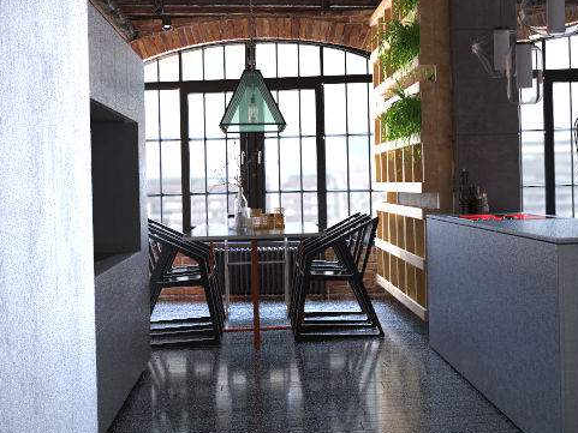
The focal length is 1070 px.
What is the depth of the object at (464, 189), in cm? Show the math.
Edges: (465, 169), (465, 215)
Actual span ≈ 28.9 cm
Span in the image = 215 - 169 = 46 px
Depth = focal length · actual span / span in the image = 1070 · 28.9 / 46 = 672.2 cm
